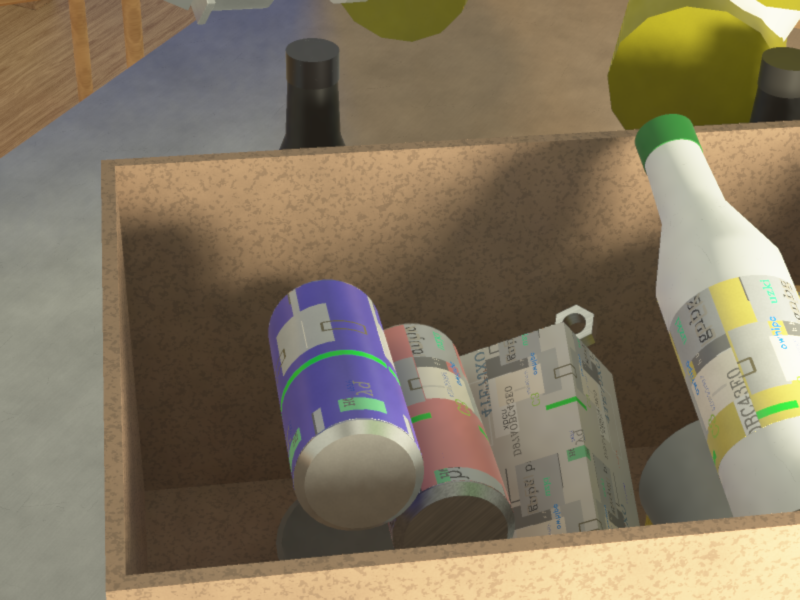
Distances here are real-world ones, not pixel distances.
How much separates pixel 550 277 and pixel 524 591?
12.31 inches

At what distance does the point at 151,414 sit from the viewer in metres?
0.869

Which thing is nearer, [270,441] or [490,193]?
[490,193]

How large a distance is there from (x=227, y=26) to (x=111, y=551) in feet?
3.046

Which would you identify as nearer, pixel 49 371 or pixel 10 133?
pixel 49 371

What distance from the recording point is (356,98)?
1.309m

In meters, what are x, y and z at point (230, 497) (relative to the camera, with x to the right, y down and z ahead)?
(-0.098, 0.114, 0.898)

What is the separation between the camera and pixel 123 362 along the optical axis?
688mm

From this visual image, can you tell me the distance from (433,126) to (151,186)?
0.518 metres

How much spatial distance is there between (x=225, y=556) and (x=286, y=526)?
0.144ft

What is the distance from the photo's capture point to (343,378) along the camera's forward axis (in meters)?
0.641

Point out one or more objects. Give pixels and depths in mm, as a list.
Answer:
- can (342, 408): 621 mm

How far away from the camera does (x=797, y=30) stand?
1.443 m

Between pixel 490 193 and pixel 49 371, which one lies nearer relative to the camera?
pixel 490 193

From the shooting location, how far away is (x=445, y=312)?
2.825 feet

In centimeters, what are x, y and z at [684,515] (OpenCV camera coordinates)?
(13.9, 10.5, 75.8)

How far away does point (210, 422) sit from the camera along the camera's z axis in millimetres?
879

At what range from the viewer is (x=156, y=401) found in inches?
34.03
